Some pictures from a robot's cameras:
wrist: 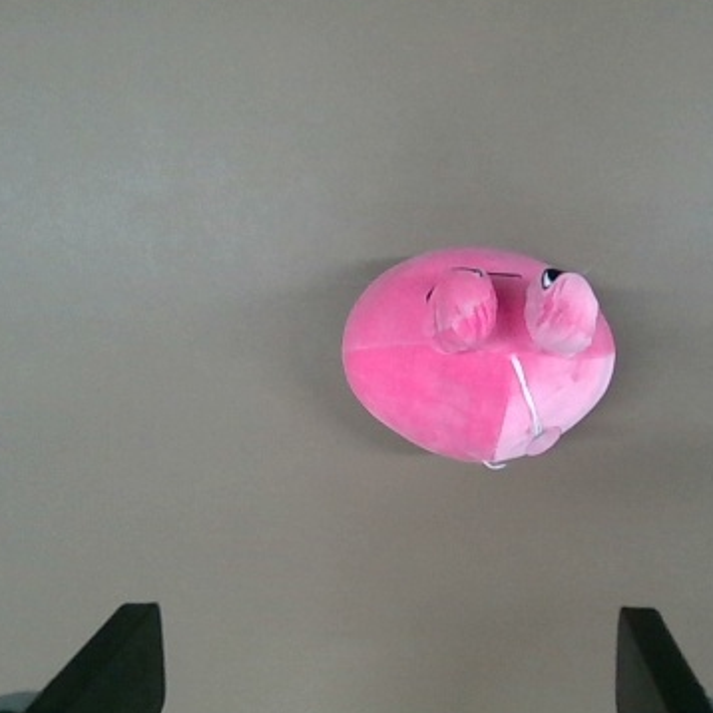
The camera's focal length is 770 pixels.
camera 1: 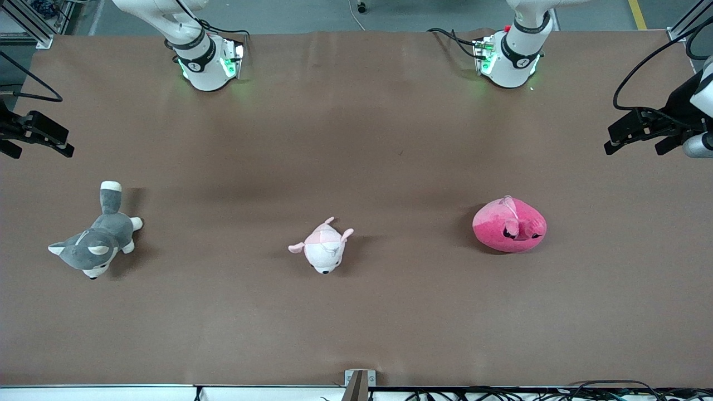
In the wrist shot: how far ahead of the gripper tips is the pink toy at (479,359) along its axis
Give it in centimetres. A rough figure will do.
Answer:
32 centimeters
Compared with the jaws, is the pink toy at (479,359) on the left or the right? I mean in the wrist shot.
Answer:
Right
